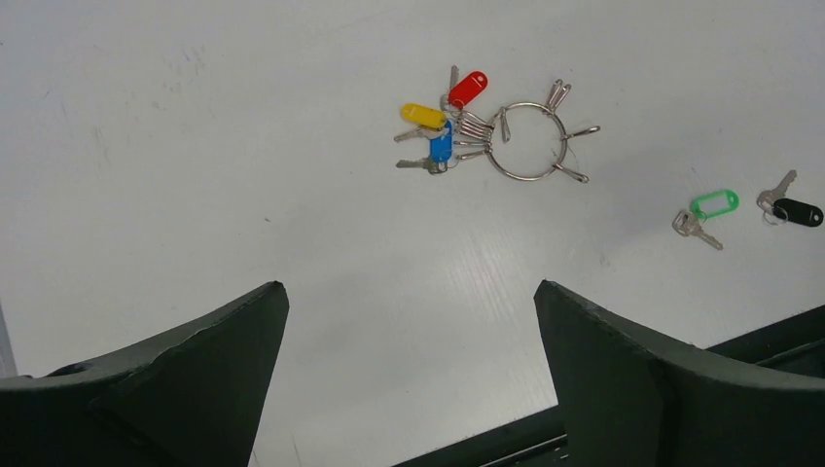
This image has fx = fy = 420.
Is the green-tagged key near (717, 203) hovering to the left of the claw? no
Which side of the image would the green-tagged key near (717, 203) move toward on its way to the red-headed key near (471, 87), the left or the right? left
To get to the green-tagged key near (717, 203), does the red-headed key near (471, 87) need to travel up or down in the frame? down
